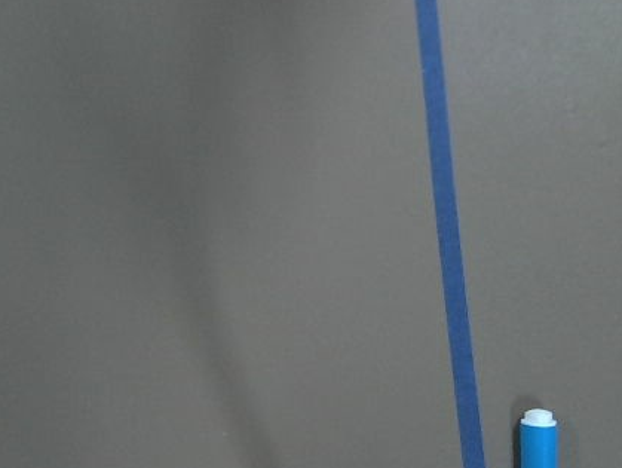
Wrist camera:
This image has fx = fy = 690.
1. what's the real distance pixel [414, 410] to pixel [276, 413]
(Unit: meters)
approximately 0.064 m
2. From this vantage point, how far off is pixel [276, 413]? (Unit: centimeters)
approximately 31.9 cm
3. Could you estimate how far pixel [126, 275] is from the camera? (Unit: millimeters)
approximately 331 mm
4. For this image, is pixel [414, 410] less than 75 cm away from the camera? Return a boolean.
true
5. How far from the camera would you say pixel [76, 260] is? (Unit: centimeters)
approximately 33.4 cm
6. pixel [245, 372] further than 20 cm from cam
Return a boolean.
true
